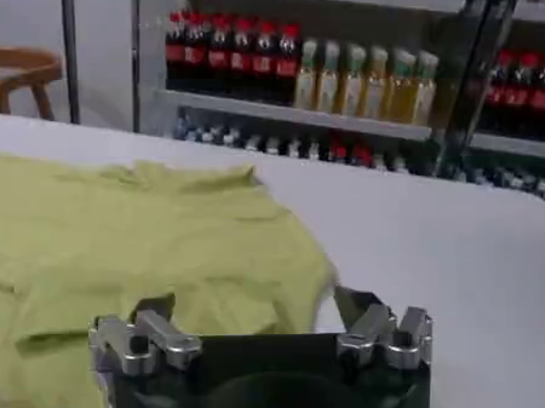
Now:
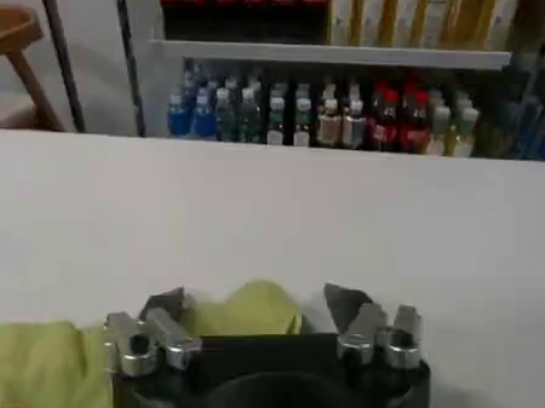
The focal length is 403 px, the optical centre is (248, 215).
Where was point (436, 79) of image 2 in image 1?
[380, 145]
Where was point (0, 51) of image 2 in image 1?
[27, 83]
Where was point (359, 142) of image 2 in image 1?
hidden
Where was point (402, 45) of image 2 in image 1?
[350, 115]
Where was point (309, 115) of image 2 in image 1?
hidden
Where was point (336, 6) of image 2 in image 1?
[301, 80]
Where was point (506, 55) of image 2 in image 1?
[427, 129]
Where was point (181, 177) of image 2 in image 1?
[170, 156]
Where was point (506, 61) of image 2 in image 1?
[428, 134]
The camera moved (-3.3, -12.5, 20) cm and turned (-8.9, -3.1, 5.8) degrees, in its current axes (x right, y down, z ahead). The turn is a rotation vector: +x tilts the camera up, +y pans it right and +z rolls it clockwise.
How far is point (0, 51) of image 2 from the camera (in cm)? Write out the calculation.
In image 1: (27, 83)
Lens distortion: small
Corrected for the turn = (27, 83) rotated by (8.9, 3.1, -5.8) degrees = (27, 38)
Parallax in x = 27 - 0 = 27 px
Pixels from centre = 27 - 248 = -221 px
Depth = (focal length * move right - pixels from centre * move ahead) / parallax = (403 * (-3.3) - (-221) * 20) / 27 = (-1329.9 - (-4420)) / 27 = 3090.1 / 27 = 114.4 cm
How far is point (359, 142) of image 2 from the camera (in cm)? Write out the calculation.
In image 1: hidden, so can't triangulate
Depth: about 110.1 cm
